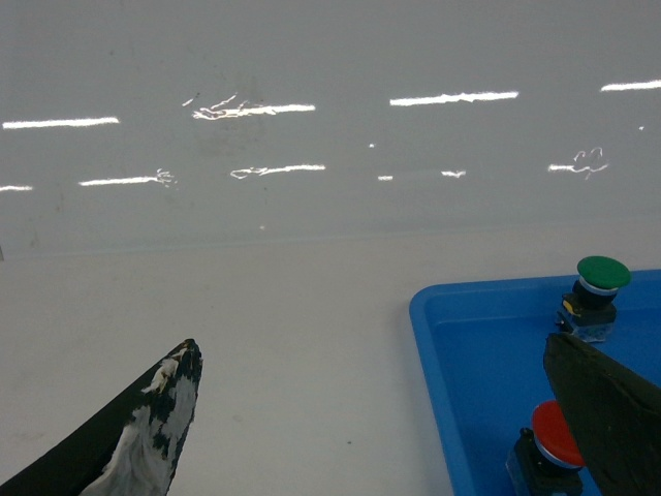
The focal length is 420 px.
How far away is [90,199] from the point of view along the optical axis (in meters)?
0.524

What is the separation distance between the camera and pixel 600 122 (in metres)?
0.519

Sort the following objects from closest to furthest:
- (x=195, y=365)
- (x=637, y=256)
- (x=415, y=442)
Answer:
(x=195, y=365), (x=415, y=442), (x=637, y=256)

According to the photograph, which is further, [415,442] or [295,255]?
[295,255]

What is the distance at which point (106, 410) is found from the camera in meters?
0.074

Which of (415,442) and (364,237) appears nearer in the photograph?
(415,442)

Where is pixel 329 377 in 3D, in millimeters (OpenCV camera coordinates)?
(-11, 103, 362)

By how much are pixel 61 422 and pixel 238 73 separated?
1.315 feet

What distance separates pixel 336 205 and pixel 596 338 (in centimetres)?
32.0

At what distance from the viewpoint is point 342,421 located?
1.078 feet

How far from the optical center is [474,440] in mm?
307

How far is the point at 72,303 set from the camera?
45.9 cm

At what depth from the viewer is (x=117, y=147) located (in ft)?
1.675

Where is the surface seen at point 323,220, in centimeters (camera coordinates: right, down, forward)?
(-2.4, -4.9, 54.2)

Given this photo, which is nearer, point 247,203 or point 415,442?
point 415,442

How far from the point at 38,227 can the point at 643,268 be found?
28.50 inches

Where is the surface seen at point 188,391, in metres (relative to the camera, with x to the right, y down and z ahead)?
(-0.034, 0.029, 0.091)

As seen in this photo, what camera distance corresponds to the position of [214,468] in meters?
0.304

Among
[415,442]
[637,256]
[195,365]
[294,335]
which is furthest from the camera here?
[637,256]

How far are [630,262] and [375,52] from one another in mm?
378

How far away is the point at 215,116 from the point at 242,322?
25.9 cm

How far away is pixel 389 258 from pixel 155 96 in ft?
1.122

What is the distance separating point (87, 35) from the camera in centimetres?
47.6
